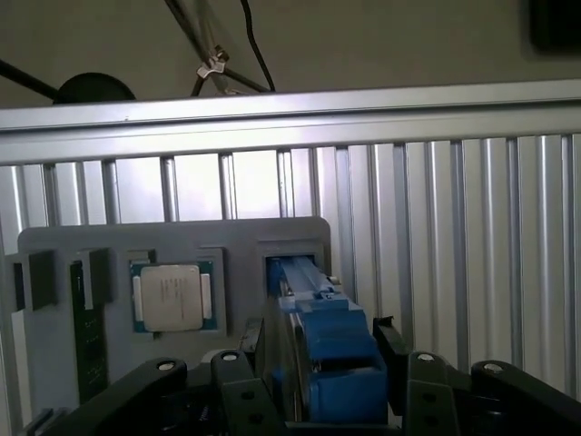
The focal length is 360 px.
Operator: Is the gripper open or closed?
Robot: It looks open.
Operator: Report the depth value at the square silver chip @ (x=173, y=294). Roughly is fine.
Robot: around 222 millimetres
Operator: depth from camera for the point @ (x=332, y=360)
Roughly is fine.
Robot: around 104 millimetres
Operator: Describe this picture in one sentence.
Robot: A black robot gripper is next to a blue object and a gray holder with a processor chip and a green circuit board in it, all above a ribbed metal surface.
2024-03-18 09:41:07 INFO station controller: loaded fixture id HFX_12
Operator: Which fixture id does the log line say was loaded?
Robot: The log line says fixture id HFX_12 was loaded.
